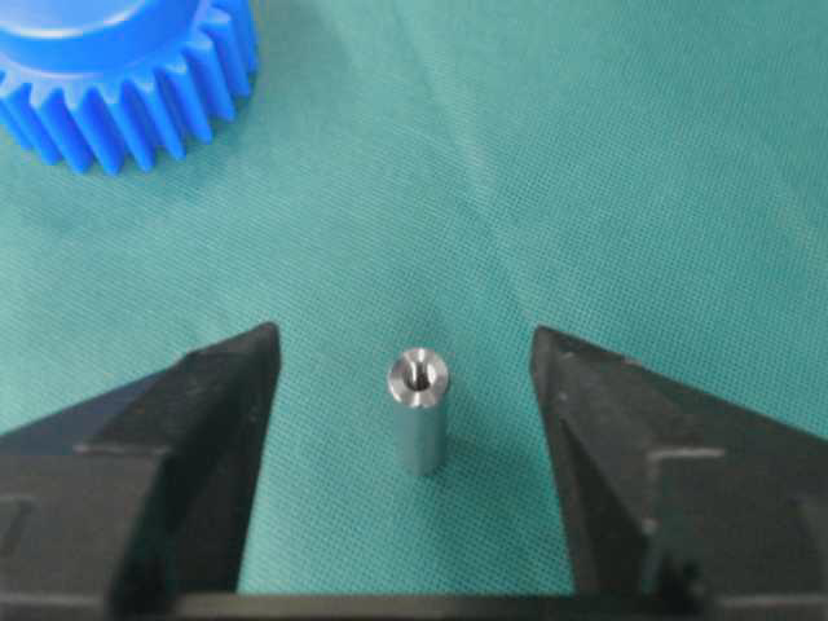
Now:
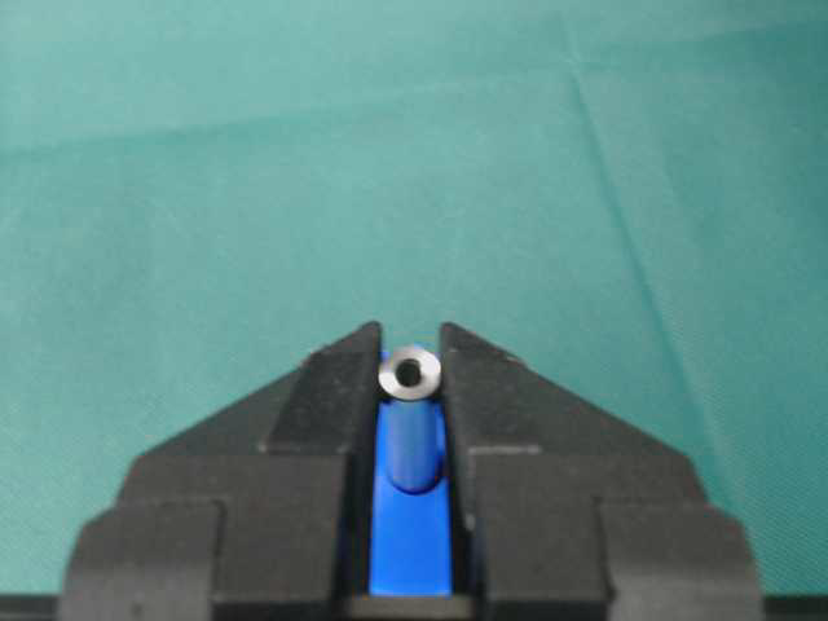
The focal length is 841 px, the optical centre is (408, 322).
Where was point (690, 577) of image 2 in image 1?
on the gripper
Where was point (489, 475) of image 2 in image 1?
on the gripper
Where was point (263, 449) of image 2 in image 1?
on the gripper
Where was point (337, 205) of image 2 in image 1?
out of view
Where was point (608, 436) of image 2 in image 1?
on the gripper
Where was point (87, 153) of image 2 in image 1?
out of view
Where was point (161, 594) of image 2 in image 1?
on the gripper
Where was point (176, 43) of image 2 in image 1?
out of view
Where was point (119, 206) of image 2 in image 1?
out of view
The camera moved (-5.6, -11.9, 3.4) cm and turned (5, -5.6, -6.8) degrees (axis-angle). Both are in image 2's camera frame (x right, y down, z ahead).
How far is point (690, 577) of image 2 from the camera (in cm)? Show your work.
Same point in image 1: it moves with the camera, so can't triangulate
Depth by eye ≈ 7.9 cm
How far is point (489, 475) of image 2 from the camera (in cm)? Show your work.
Same point in image 1: it moves with the camera, so can't triangulate
Depth by eye ≈ 9.4 cm
